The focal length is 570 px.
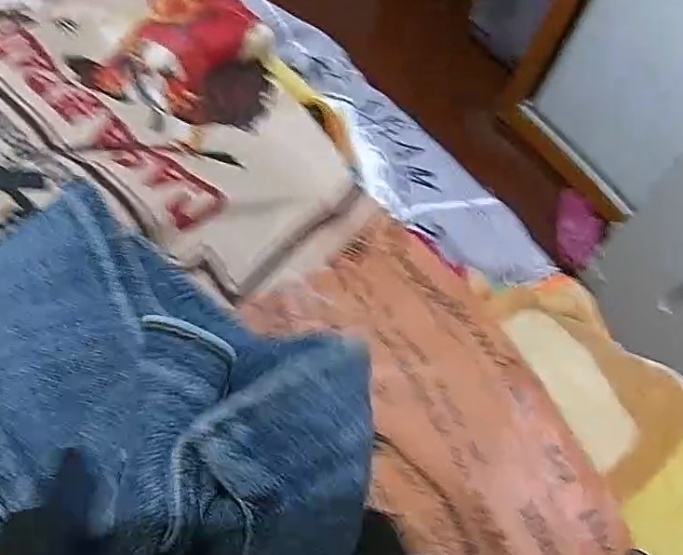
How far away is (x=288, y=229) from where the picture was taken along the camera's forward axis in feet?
1.16

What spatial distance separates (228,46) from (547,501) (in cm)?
37.7

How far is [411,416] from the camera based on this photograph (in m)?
0.31

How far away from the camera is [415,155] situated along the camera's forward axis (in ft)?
1.53

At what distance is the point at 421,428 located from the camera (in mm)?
310

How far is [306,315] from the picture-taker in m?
0.33

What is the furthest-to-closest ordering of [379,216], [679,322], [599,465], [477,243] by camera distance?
[679,322], [477,243], [379,216], [599,465]

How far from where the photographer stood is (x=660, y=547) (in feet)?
0.91

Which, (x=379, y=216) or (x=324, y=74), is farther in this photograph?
(x=324, y=74)

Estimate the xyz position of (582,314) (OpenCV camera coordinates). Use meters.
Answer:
(0.200, 0.026, 0.440)

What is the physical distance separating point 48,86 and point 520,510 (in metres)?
0.38

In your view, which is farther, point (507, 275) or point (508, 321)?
point (507, 275)

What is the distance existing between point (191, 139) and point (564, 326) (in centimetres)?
28.5

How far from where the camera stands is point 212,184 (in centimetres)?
33.4

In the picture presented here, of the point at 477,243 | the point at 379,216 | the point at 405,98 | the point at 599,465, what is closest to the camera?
the point at 599,465

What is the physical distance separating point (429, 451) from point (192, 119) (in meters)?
0.27

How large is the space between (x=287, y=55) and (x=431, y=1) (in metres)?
1.58

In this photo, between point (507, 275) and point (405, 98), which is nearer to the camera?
point (507, 275)

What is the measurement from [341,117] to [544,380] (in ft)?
0.80

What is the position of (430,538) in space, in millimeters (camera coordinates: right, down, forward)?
(46, 117, 242)

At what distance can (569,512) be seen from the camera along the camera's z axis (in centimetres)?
29.2

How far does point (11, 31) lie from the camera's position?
0.33 m

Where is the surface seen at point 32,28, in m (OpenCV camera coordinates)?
(-0.207, -0.184, 0.336)
